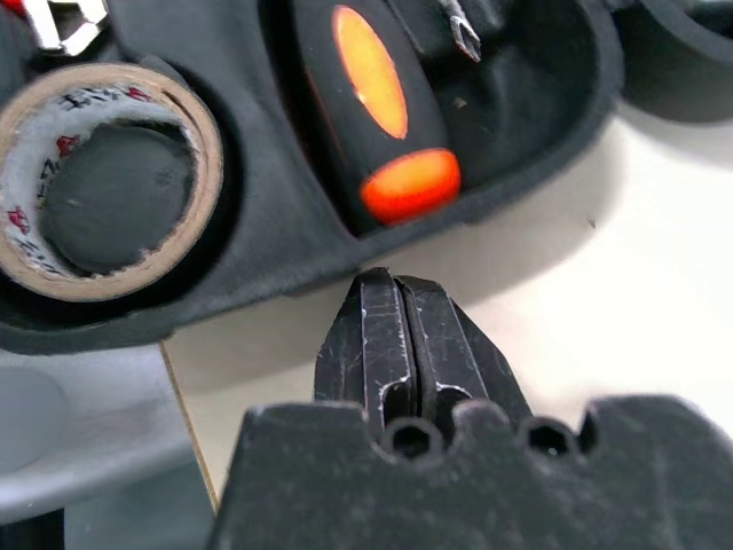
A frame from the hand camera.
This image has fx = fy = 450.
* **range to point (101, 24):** 12 cm
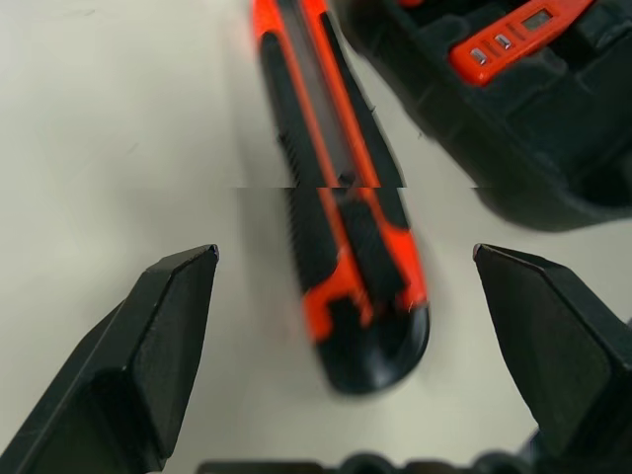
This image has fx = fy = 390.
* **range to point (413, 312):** 11 cm
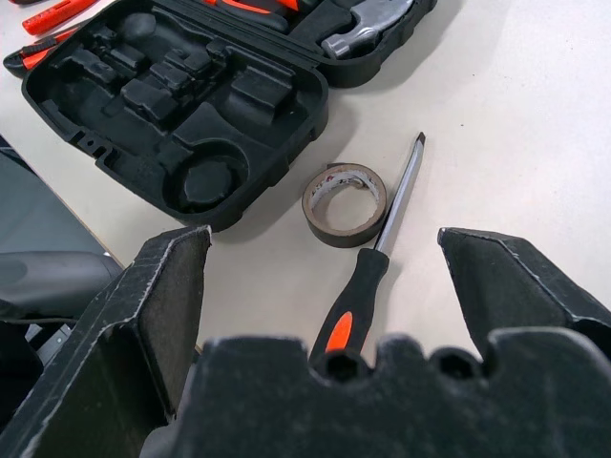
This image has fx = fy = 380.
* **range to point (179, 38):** 32 cm
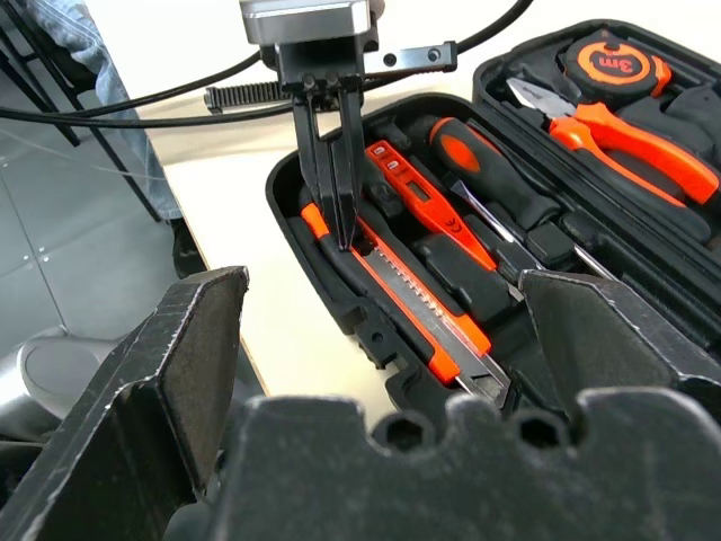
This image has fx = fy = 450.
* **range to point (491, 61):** 29 cm
